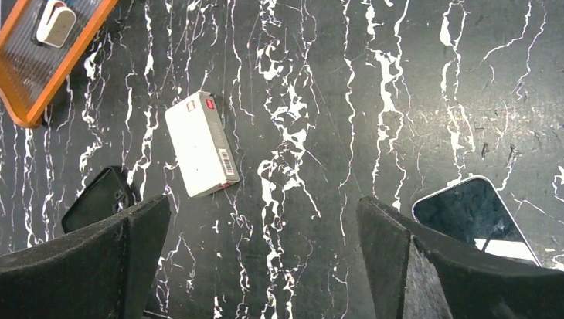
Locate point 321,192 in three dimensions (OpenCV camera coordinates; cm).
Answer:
(4.2, 3.5, 35.7)

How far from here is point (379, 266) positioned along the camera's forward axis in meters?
0.119

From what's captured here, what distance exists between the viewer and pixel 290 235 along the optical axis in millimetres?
371

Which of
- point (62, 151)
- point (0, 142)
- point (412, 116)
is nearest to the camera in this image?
point (412, 116)

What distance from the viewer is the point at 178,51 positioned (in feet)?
1.452

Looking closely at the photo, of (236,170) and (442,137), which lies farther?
(236,170)

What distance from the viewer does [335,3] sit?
35.6cm

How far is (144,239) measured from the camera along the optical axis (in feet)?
0.401

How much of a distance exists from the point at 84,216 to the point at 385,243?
20.66 inches

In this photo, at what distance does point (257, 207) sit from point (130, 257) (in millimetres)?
280

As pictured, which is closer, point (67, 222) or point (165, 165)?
point (165, 165)

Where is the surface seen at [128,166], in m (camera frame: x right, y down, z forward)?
(-0.220, 0.010, 0.477)

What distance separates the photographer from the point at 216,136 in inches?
15.30

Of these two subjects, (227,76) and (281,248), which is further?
(227,76)

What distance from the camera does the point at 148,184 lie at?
46.0cm

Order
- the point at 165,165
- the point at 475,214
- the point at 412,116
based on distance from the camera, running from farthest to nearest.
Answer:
the point at 165,165 > the point at 412,116 > the point at 475,214

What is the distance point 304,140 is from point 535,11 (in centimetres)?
23.1

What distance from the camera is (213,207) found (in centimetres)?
41.4

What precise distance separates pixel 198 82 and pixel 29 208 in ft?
1.342

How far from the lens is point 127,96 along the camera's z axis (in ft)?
1.576

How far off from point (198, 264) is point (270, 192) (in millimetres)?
139

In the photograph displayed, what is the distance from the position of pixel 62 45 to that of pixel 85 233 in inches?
22.15

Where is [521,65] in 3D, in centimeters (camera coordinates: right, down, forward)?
(20.5, -8.1, 28.7)
